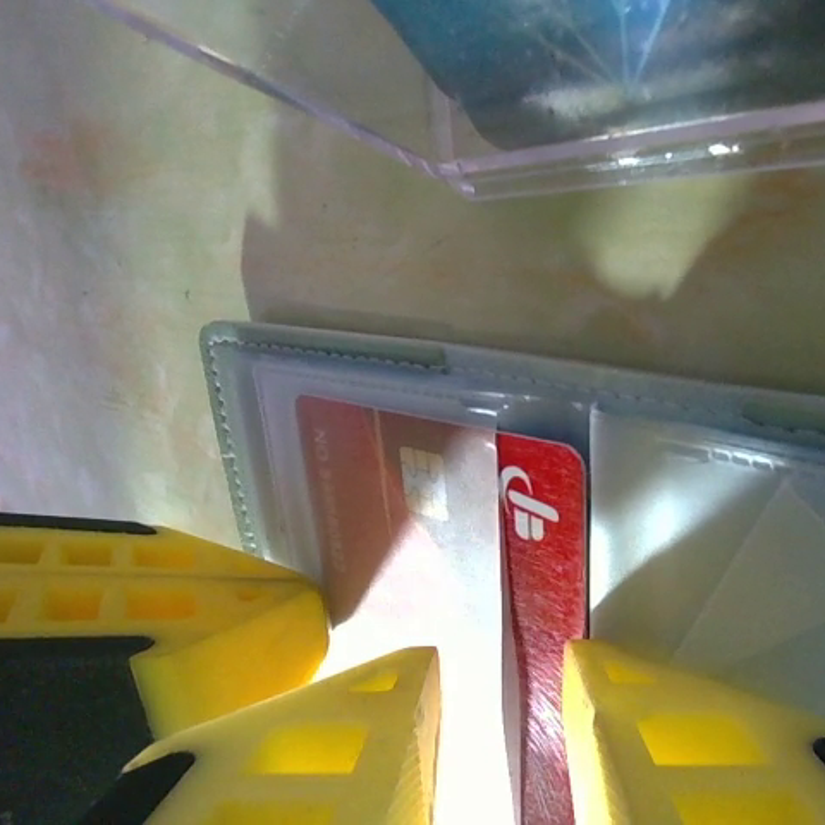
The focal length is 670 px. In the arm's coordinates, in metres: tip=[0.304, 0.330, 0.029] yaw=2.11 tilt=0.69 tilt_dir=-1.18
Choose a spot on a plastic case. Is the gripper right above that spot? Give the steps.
Plastic case: pixel (497, 95)
Where the gripper would land: (530, 650)
Error right in the picture ~ 0.003 m
Error up in the picture ~ 0.073 m
Picture right, in the arm's axes = (cos(yaw), sin(yaw)) = (cos(2.11), sin(2.11)) = (-0.513, 0.858)
Picture up, in the arm's axes = (-sin(yaw), cos(yaw)) = (-0.858, -0.513)
Move = error right * picture right + error up * picture up = 0.003 * (-0.513, 0.858) + 0.073 * (-0.858, -0.513) = (-0.064, -0.035) m
Target = tip + move = (0.304, 0.330) + (-0.064, -0.035) = (0.240, 0.295) m
Length of the move = sqrt((-0.064)**2 + (-0.035)**2) = 0.073 m
Lined up (within 0.02 m)? 0.073 >= 0.02, so no
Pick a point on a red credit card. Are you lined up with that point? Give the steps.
Red credit card: pixel (543, 494)
Where the gripper would land: (530, 650)
Error right in the picture ~ 0.003 m
Error up in the picture ~ 0.026 m
Picture right, in the arm's axes = (cos(yaw), sin(yaw)) = (cos(2.11), sin(2.11)) = (-0.513, 0.858)
Picture up, in the arm's axes = (-sin(yaw), cos(yaw)) = (-0.858, -0.513)
Move = error right * picture right + error up * picture up = 0.003 * (-0.513, 0.858) + 0.026 * (-0.858, -0.513) = (-0.024, -0.011) m
Target = tip + move = (0.304, 0.330) + (-0.024, -0.011) = (0.280, 0.319) m
Length of the move = sqrt((-0.024)**2 + (-0.011)**2) = 0.026 m
Lined up (within 0.02 m)? 0.026 >= 0.02, so no
